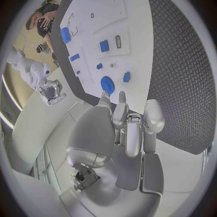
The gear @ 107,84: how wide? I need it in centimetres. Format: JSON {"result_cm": 5.9}
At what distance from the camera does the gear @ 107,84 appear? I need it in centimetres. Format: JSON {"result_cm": 21.3}
